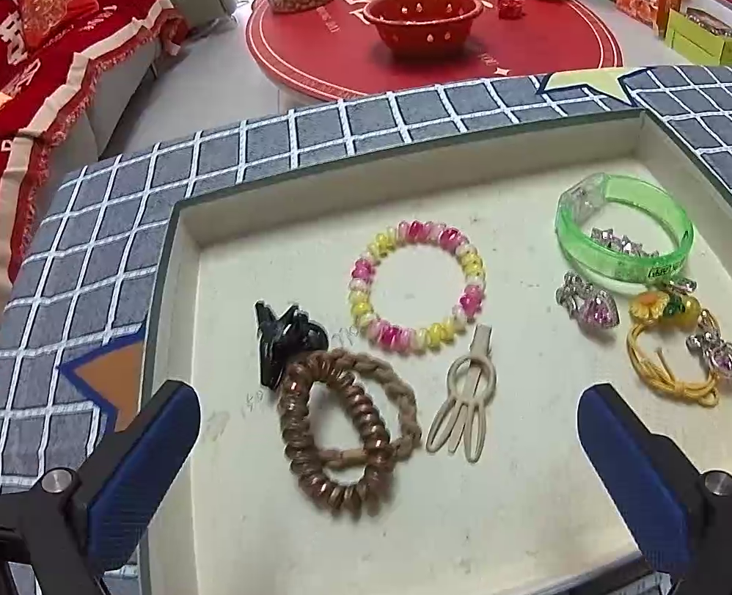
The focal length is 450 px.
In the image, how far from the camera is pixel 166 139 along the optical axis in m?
1.416

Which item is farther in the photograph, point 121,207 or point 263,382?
point 121,207

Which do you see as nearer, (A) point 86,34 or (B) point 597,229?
(B) point 597,229

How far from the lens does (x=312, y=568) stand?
146 mm

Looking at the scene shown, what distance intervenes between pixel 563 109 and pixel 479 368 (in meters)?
0.222

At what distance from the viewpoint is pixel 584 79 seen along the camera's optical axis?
314 millimetres

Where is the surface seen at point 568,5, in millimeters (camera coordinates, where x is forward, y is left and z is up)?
(704, -404, 579)

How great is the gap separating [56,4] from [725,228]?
2.142 m

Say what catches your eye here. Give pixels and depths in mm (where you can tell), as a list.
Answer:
- beige hair clip [464,399]: 172 mm
- shallow cream tray [528,511]: 146 mm
- pink-and-yellow bead bracelet [419,285]
- red bowl [422,21]

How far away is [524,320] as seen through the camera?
0.192 metres

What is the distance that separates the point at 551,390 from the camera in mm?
171

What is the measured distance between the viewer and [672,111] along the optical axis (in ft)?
0.897

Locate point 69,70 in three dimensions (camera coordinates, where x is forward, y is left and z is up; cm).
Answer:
(97.5, 86.8, 62.1)

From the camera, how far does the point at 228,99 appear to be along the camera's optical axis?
4.993 ft

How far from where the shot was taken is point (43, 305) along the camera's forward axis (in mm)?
253

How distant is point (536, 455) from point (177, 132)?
1.600 meters

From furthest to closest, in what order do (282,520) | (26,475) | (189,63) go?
1. (189,63)
2. (26,475)
3. (282,520)

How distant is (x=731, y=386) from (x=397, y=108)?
28.4 centimetres
